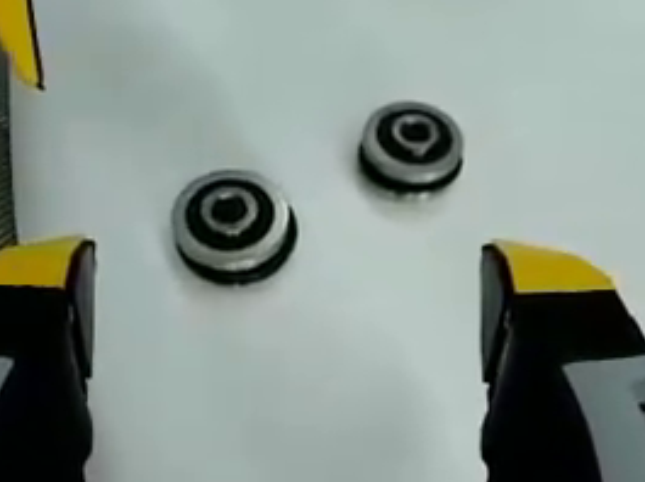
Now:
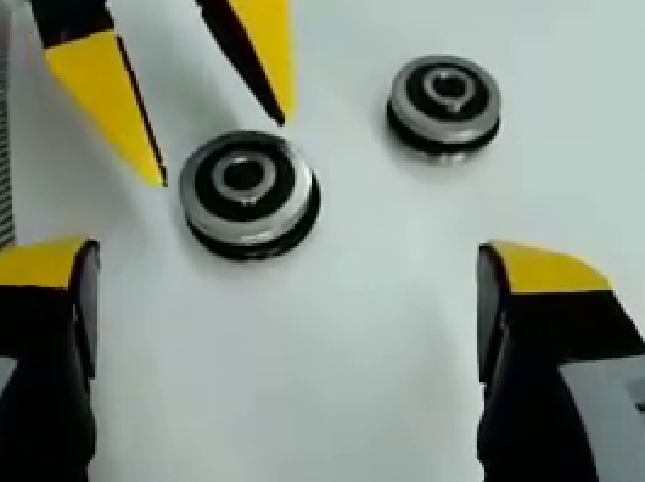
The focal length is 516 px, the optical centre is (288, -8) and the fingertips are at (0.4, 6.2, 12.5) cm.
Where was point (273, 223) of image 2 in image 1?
[255, 252]
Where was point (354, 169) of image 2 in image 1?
[328, 204]
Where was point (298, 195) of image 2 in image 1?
[277, 228]
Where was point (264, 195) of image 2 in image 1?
[247, 228]
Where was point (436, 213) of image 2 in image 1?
[404, 245]
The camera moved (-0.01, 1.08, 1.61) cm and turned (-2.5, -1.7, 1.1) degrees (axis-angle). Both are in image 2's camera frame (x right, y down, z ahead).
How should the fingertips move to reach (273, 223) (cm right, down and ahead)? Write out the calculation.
Same point in image 1: (255, 252)
Lens distortion: too large to triangulate
Depth by eye ≈ 14.0 cm
Right of the camera ≈ -0.4 cm
Down from the camera ≈ 6.8 cm
From the fingertips = (right, down, depth) − fingertips = (-0.4, 6.8, 14.0) − (0.4, 6.2, 12.5) = (-0.8, 0.6, 1.5) cm
Would closing now pinch that exact spot? maybe
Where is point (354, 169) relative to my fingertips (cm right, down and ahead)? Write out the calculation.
Same point in image 1: (328, 204)
Lens distortion: too large to triangulate
Depth by eye ≈ 17.6 cm
Right of the camera ≈ 2.3 cm
Down from the camera ≈ 6.3 cm
From the fingertips = (right, down, depth) − fingertips = (2.3, 6.3, 17.6) − (0.4, 6.2, 12.5) = (1.9, 0.1, 5.1) cm
Would closing now pinch that exact spot? no
